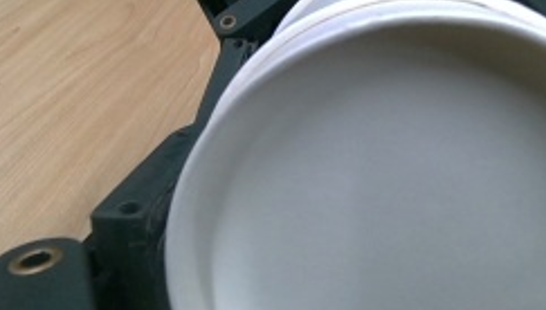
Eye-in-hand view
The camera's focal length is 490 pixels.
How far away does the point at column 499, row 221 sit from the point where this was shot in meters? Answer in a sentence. Measured from the camera, the point at column 499, row 221 is 0.07m away.
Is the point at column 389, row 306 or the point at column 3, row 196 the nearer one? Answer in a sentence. For the point at column 389, row 306 versus the point at column 3, row 196, closer to the camera is the point at column 389, row 306.
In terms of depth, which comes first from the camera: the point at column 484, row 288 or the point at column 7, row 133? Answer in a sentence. Between the point at column 484, row 288 and the point at column 7, row 133, the one that comes first in depth is the point at column 484, row 288.
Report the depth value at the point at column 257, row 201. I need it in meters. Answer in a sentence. The depth at the point at column 257, row 201 is 0.08m.
